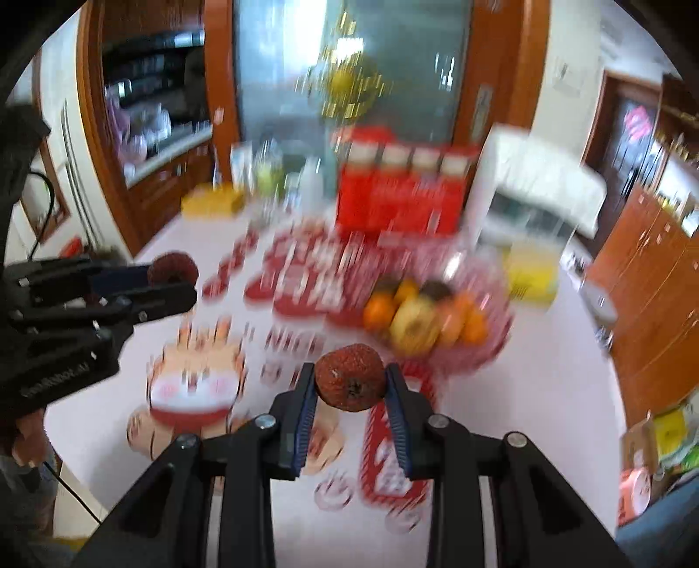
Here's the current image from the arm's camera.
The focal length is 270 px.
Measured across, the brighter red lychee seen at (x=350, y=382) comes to 3.0 cm.
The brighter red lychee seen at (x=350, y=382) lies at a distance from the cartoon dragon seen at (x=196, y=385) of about 32.9 cm.
